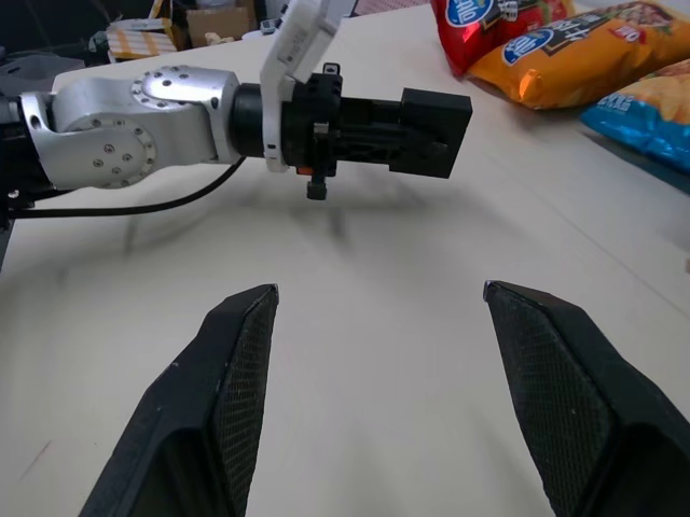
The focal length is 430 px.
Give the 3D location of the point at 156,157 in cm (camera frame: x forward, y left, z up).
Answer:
(26.7, 11.5, 6.4)

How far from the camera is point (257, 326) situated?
0.082 metres

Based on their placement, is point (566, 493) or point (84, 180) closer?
point (566, 493)

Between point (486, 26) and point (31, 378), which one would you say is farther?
point (486, 26)

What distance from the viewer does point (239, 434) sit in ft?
0.227

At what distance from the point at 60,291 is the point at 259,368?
0.887 ft

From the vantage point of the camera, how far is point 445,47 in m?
0.445

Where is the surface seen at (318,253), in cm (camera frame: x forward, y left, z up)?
(30.0, 1.4, 0.3)

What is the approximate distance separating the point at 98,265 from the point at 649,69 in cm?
47.3

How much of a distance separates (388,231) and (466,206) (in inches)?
2.67

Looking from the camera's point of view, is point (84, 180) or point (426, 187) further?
point (426, 187)

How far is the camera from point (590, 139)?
0.389m

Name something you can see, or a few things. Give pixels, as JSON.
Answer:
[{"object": "box", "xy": [219, 24]}]

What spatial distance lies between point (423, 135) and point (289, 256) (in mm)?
121

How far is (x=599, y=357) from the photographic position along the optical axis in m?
0.065

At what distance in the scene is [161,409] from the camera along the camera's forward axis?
0.060 m

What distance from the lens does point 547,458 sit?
0.243 ft

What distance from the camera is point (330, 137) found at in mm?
254
